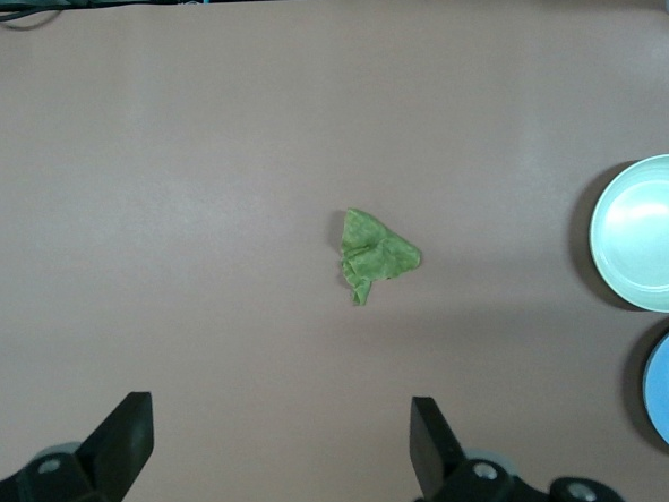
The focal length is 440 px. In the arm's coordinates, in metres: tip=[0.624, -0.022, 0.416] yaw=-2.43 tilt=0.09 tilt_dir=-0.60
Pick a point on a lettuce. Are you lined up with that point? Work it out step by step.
Lettuce: pixel (375, 255)
Where the gripper would land: (311, 299)
Offset right in the picture ~ 0.083 m
Offset up in the picture ~ 0.056 m
Picture right, in the arm's axes = (cos(yaw), sin(yaw)) = (cos(-2.43), sin(-2.43)) = (-0.757, -0.653)
Picture up, in the arm's axes = (-sin(yaw), cos(yaw)) = (0.653, -0.757)
Move = offset right * picture right + offset up * picture up = 0.083 * (-0.757, -0.653) + 0.056 * (0.653, -0.757) = (-0.026, -0.097) m
New position = tip + move = (0.624, -0.022) + (-0.026, -0.097) = (0.598, -0.119) m
Length of the move = sqrt((-0.026)**2 + (-0.097)**2) = 0.100 m
Lined up (within 0.02 m)? 0.100 >= 0.02, so no
